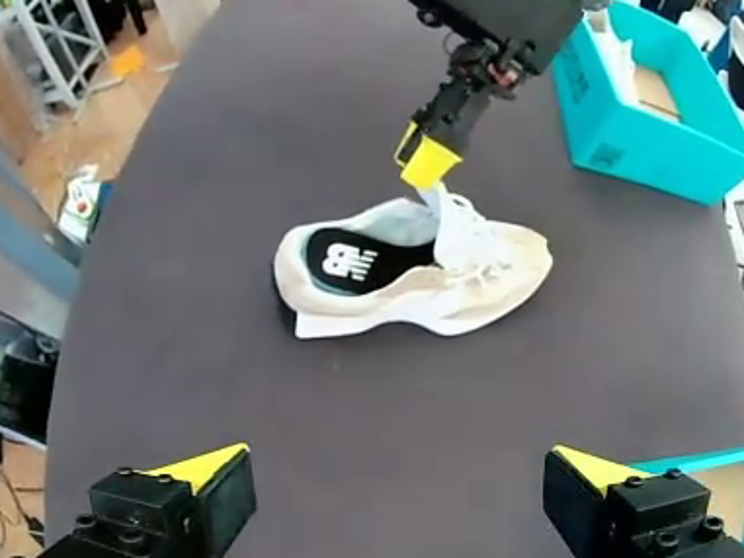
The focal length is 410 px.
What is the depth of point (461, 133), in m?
0.262
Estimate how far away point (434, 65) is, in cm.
57.8
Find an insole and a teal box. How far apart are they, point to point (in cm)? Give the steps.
Insole: at (354, 264), depth: about 36.5 cm
Teal box: at (696, 157), depth: about 45.7 cm
Gap in the image plane: about 50.2 cm
Depth gap = 45.7 - 36.5 = 9.2 cm
Distance = sqrt(gap in the image plane^2 + depth gap^2) = sqrt(50.2^2 + 9.2^2) = 51.0 cm
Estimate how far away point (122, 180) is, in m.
0.457
